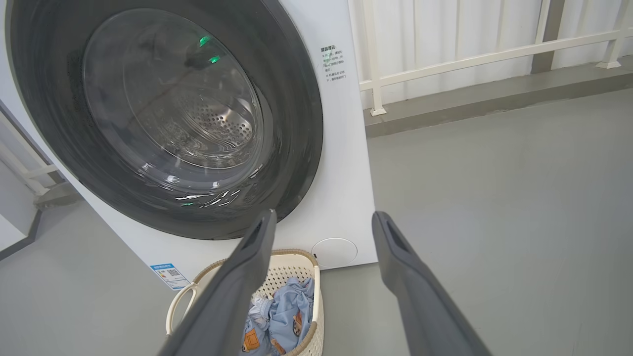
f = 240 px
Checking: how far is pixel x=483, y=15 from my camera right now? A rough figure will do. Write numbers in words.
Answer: Forty inches.
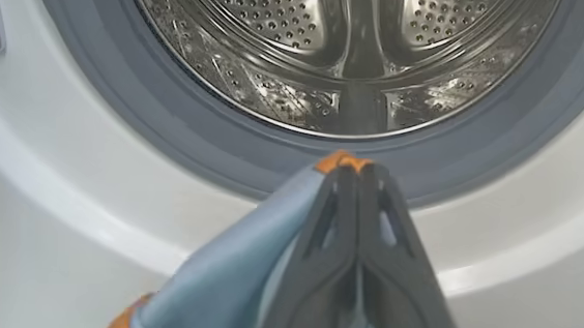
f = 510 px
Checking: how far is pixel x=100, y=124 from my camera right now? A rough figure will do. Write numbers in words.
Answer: Thirteen inches.
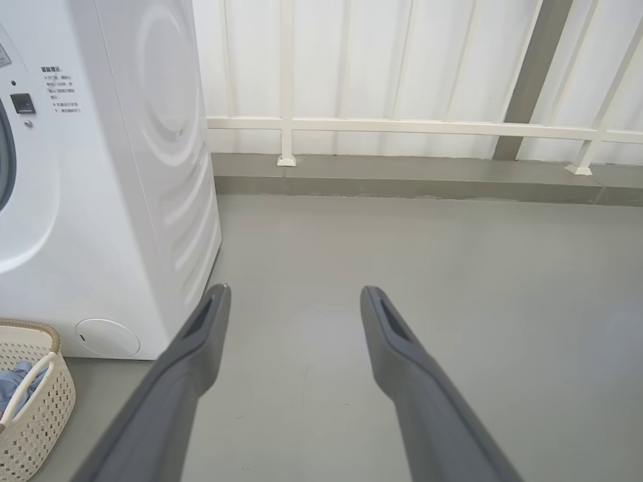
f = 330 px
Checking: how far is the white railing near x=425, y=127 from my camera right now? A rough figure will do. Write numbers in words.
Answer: Forty-seven inches.
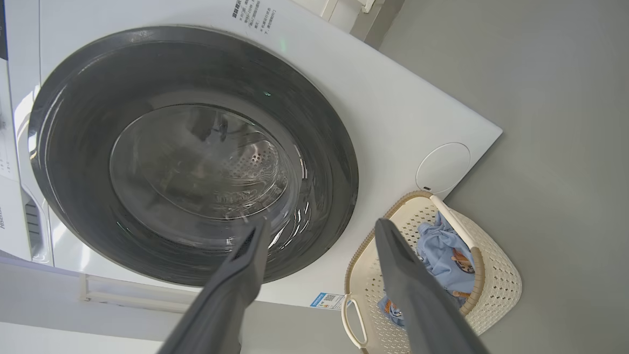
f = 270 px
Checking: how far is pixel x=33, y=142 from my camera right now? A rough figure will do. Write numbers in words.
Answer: Twelve inches.
